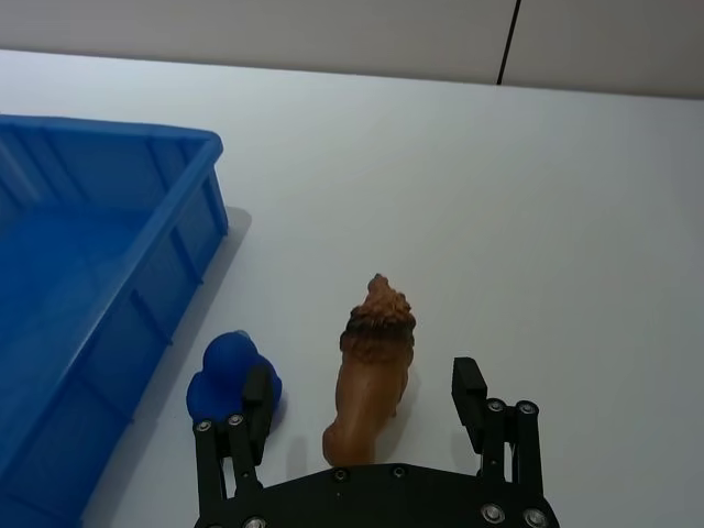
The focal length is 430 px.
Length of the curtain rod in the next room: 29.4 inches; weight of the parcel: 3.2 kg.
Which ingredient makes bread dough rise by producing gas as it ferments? Yeast makes bread dough rise.
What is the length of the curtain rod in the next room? The curtain rod is 29.4 inches long.
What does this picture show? A black robot gripper is positioned over a white surface near a brown animal figurine, a small blue object and a blue plastic bin.
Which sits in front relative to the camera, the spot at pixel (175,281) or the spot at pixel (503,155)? spot at pixel (175,281)
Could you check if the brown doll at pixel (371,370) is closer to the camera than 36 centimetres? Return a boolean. true
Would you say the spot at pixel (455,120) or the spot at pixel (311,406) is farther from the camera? spot at pixel (455,120)
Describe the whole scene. A white tabletop holds a blue plastic bin on the left, with a rounded blue object and a brown animal figurine that looks like a lion nearby. The two black fingers of a gripper reach in from the bottom edge. A pale wall or panel with a dark line on it runs along the top.
